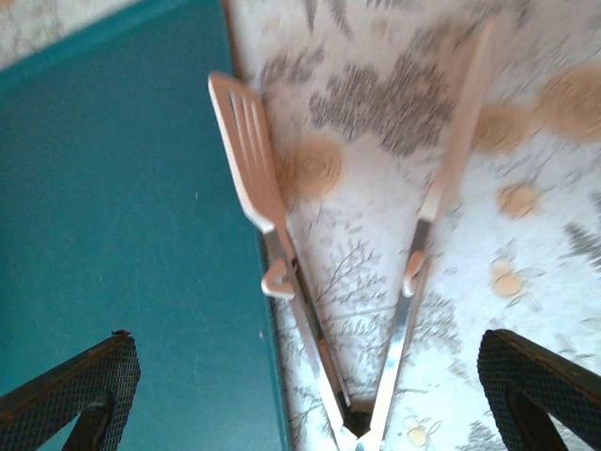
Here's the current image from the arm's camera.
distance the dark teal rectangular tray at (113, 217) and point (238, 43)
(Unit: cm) Approx. 15.4 cm
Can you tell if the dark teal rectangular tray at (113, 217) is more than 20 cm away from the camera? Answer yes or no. Yes
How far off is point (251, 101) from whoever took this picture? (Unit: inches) Approx. 8.9 in
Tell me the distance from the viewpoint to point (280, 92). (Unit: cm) Approx. 23.6 cm
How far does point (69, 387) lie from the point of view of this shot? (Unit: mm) Approx. 70 mm
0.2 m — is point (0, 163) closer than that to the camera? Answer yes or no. No
